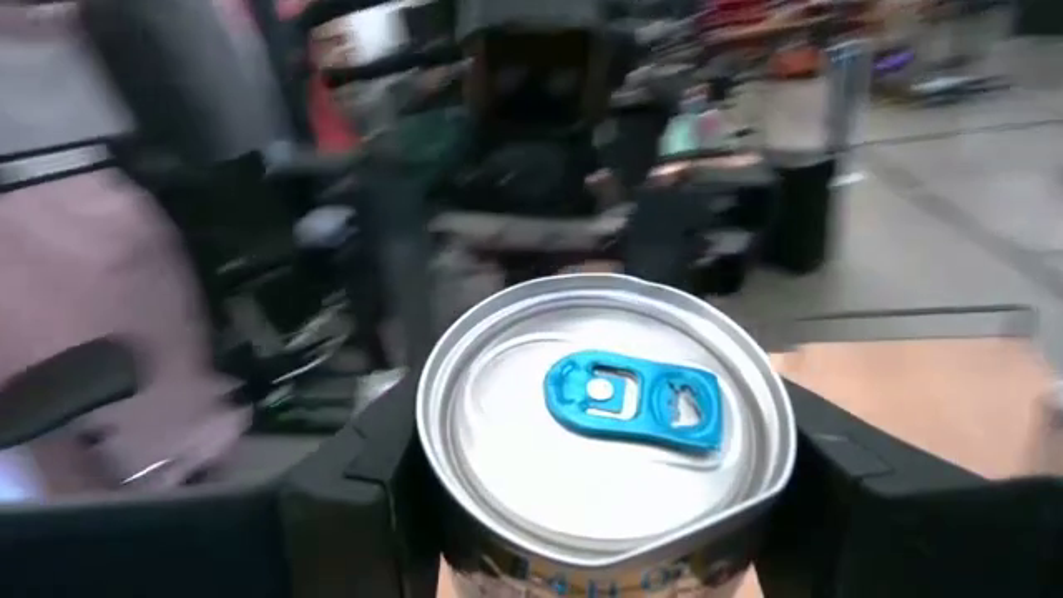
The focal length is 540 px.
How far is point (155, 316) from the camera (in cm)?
229.2
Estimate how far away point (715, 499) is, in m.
0.070
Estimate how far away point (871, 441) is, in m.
0.072
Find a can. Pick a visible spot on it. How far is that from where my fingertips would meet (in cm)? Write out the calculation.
Where the fingertips would meet: pixel (585, 393), depth: about 10.9 cm
Can: pixel (607, 432), depth: about 7.5 cm
Ahead = object depth - fingertip depth = 7.5 - 10.9 = -3.4 cm
Right of the fingertips: about 0.0 cm
Down from the fingertips: about 0.0 cm
Total distance = sqrt(ahead^2 + right^2 + down^2) = sqrt((-3.4)^2 + 0.0^2 + 0.0^2) = 3.4 cm
